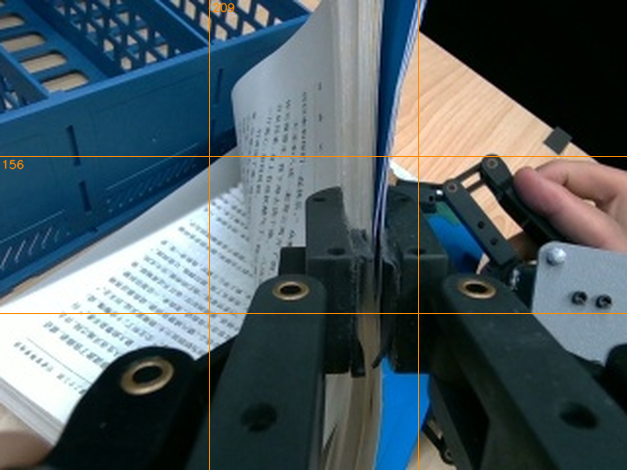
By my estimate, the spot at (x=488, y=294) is 7.4 cm from the camera.
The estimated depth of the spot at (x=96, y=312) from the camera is 20.7 cm.
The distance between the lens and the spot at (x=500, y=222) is 33.6 cm.
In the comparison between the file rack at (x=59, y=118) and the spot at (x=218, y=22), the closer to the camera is the file rack at (x=59, y=118).
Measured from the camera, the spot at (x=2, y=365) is 18.3 cm away.
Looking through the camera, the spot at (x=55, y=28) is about 31.3 cm away.
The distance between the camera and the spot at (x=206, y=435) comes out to 4.9 cm.
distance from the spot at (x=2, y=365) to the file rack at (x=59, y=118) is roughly 10.7 cm
